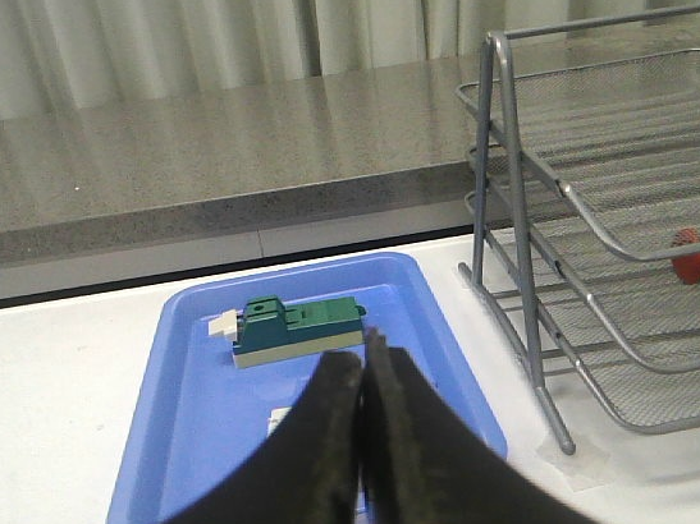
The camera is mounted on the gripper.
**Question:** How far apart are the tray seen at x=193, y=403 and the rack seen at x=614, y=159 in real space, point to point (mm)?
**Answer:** It's about 406 millimetres.

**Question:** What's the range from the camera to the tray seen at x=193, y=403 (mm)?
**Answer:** The camera is 540 millimetres from the tray seen at x=193, y=403.

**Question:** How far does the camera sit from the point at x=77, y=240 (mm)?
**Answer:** Around 719 millimetres.

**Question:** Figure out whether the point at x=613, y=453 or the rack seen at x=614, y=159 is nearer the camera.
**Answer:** The point at x=613, y=453 is nearer the lens.

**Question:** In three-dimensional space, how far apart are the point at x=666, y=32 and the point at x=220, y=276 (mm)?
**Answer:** Looks like 912 millimetres.

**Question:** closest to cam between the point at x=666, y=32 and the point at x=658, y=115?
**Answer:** That would be the point at x=658, y=115.

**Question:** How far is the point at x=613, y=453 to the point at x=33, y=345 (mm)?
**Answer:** Best guess: 561 millimetres.

